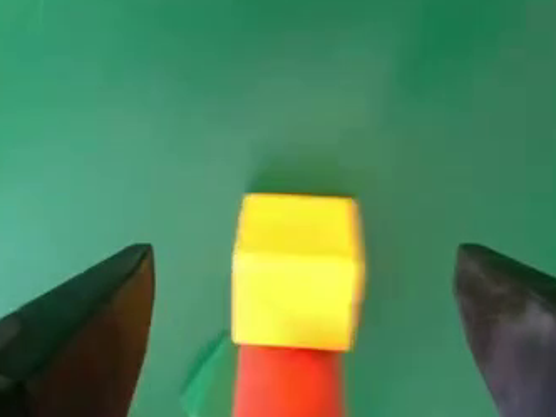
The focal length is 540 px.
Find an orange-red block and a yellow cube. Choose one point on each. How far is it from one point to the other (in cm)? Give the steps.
Orange-red block: pixel (288, 411), depth: about 11.8 cm
Yellow cube: pixel (297, 270), depth: about 12.3 cm
Offset in the image plane: about 3.0 cm
Depth offset = 12.3 - 11.8 = 0.5 cm
Straight-line distance = sqrt(offset in the image plane^2 + depth offset^2) = sqrt(3.0^2 + 0.5^2) = 3.0 cm
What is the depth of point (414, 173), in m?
0.143
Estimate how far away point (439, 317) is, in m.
0.167
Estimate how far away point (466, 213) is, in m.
0.147
